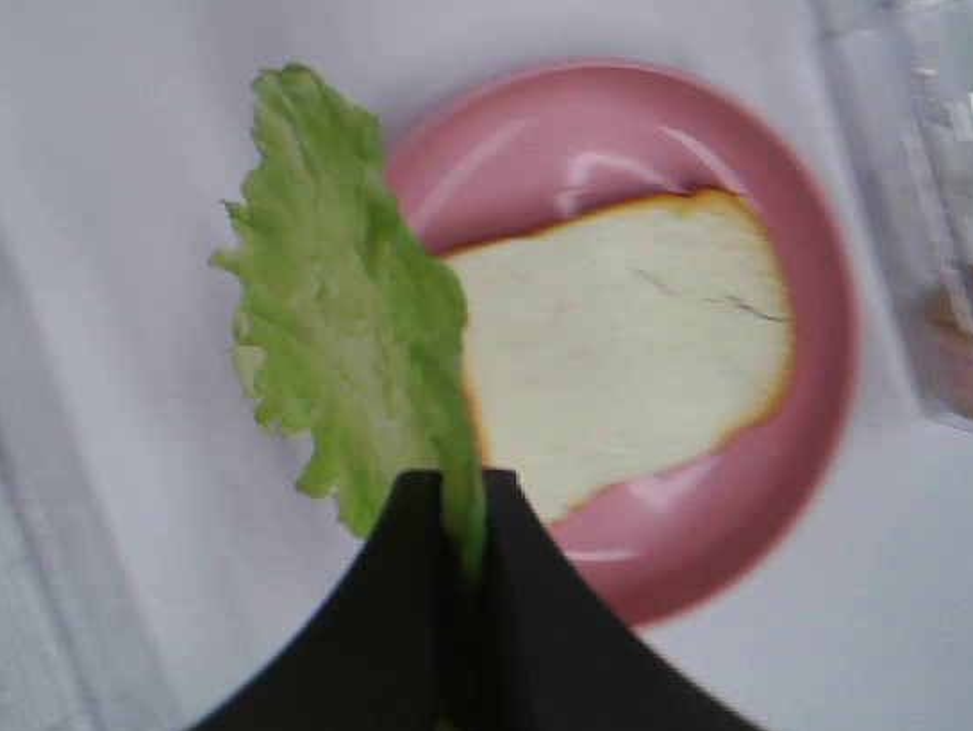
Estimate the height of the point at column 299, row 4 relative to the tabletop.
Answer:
About 0.0 inches.
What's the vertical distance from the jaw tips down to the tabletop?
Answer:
About 8.1 inches.
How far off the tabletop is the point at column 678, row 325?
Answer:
About 1.1 inches.
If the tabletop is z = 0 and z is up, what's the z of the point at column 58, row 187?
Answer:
About 0.0 inches.
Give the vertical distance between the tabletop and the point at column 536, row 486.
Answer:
About 1.1 inches.
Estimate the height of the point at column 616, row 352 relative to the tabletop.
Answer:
About 1.1 inches.
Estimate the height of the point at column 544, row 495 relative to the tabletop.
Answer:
About 1.1 inches.
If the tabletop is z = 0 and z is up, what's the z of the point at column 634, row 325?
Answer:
About 1.1 inches.
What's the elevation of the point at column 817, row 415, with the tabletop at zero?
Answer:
About 0.9 inches.
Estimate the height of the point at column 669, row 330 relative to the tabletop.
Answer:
About 1.1 inches.
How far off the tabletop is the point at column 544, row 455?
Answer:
About 1.1 inches.
